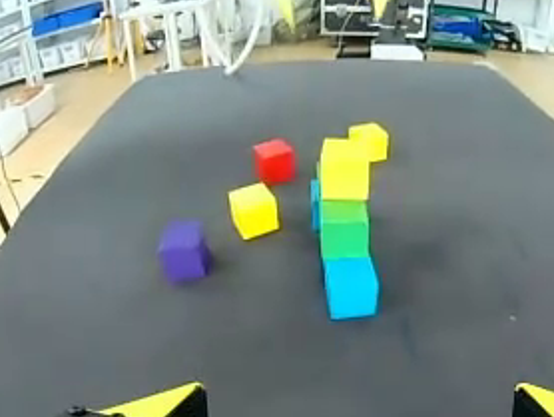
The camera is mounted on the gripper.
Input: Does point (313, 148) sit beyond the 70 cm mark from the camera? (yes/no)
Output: No.
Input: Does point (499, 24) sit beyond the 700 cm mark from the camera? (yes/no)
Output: No.
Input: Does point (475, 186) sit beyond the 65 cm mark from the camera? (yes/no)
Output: No.
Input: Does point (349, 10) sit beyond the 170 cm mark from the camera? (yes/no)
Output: Yes.
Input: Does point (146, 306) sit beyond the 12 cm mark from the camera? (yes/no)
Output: Yes.
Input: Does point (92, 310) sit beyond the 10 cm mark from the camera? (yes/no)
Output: Yes.
